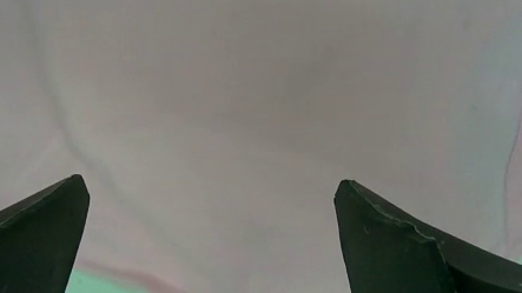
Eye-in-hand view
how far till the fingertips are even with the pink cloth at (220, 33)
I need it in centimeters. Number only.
20.4
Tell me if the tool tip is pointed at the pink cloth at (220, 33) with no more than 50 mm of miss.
No.
